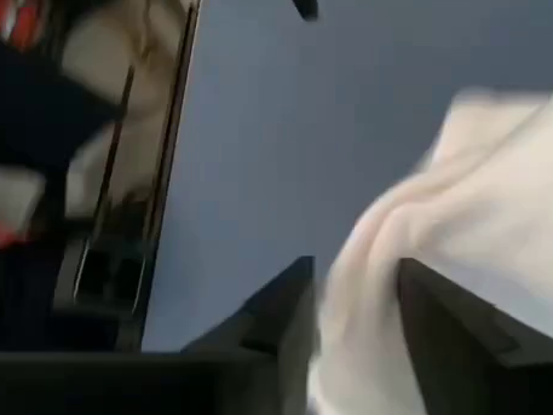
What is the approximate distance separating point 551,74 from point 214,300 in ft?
0.771

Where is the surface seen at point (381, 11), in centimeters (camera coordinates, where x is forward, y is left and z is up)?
(27.4, -7.6, 14.1)

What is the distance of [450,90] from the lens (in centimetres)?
21.8

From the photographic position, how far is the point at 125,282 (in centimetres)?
28.3

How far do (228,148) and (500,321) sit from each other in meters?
0.265

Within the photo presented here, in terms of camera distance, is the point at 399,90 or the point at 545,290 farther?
the point at 399,90

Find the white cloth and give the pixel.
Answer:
[355,260]

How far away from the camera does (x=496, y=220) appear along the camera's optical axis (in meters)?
0.114

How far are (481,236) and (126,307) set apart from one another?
24.1cm

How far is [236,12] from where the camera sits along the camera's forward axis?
37.9cm

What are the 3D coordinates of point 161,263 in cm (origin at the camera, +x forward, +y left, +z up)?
(30.5, 8.6, -4.2)

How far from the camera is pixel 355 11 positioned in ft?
0.950

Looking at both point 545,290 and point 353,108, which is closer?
point 545,290

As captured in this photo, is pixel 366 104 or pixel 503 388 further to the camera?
pixel 366 104

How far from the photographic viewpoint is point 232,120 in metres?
0.320

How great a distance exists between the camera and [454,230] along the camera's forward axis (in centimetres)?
11.4

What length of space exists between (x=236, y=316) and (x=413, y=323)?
0.143 feet

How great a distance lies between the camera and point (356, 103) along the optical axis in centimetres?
25.5
